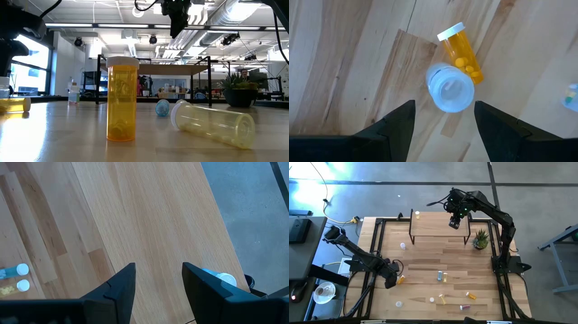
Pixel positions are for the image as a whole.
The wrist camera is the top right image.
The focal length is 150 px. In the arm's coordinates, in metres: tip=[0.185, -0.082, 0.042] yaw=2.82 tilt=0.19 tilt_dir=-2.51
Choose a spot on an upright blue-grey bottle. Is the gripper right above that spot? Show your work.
Upright blue-grey bottle: pixel (450, 88)
Spot straight below the gripper: (448, 107)
Gap right in the image ≈ 0.003 m
Gap up in the image ≈ 0.015 m
Image right, in the arm's axes = (cos(yaw), sin(yaw)) = (cos(2.82), sin(2.82)) = (-0.949, 0.316)
Image up, in the arm's axes = (-sin(yaw), cos(yaw)) = (-0.316, -0.949)
Move = gap right × image right + gap up × image up = 0.003 × (-0.949, 0.316) + 0.015 × (-0.316, -0.949) = (-0.008, -0.013) m
New position = tip + move = (0.185, -0.082) + (-0.008, -0.013) = (0.177, -0.095) m
Length of the move = √((-0.008)² + (-0.013)²) = 0.015 m
Lined up (within 0.02 m)? 0.015 < 0.02, so yes
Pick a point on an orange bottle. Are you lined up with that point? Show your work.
Orange bottle: pixel (462, 53)
Spot straight below the gripper: (448, 107)
Gap right in the image ≈ 0.024 m
Gap up in the image ≈ 0.040 m
Image right, in the arm's axes = (cos(yaw), sin(yaw)) = (cos(2.82), sin(2.82)) = (-0.949, 0.316)
Image up, in the arm's axes = (-sin(yaw), cos(yaw)) = (-0.316, -0.949)
Move = gap right × image right + gap up × image up = 0.024 × (-0.949, 0.316) + 0.040 × (-0.316, -0.949) = (-0.035, -0.030) m
New position = tip + move = (0.185, -0.082) + (-0.035, -0.030) = (0.150, -0.112) m
Length of the move = √((-0.035)² + (-0.030)²) = 0.046 m
Lined up (within 0.02 m)? 0.046 ≥ 0.02, so no
